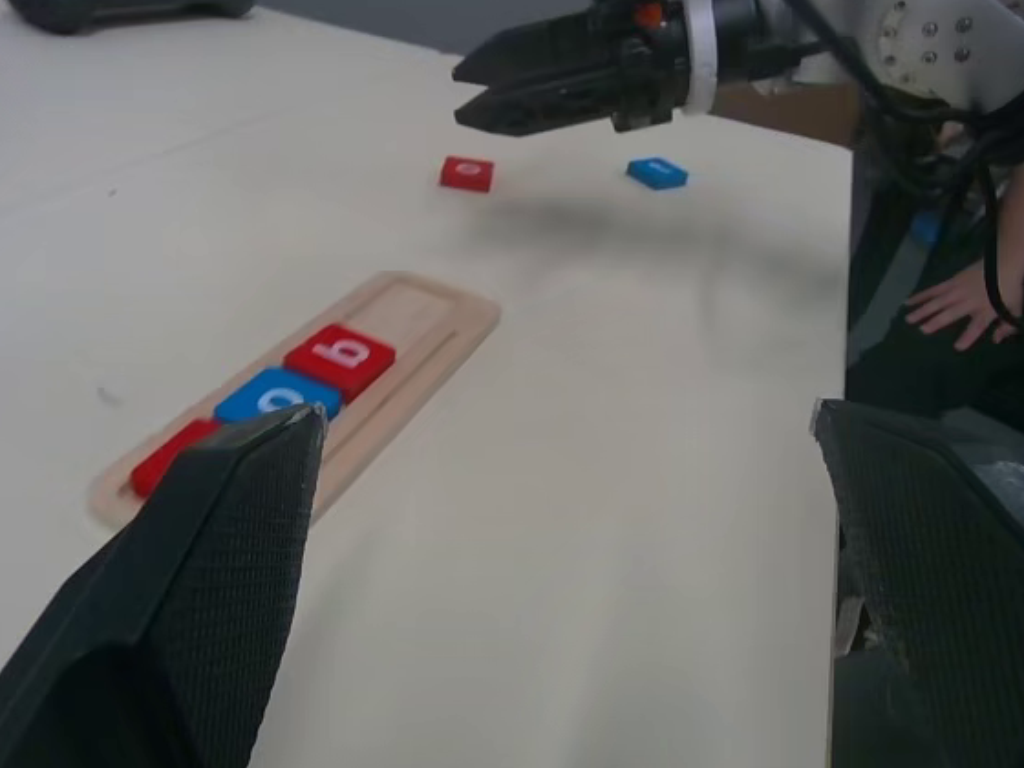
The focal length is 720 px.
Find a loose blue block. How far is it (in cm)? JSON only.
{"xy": [657, 176], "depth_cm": 43.8}
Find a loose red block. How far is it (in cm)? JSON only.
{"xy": [467, 176], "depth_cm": 39.4}
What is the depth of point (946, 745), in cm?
7.3
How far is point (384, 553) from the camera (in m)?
0.191
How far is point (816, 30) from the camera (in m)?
0.287
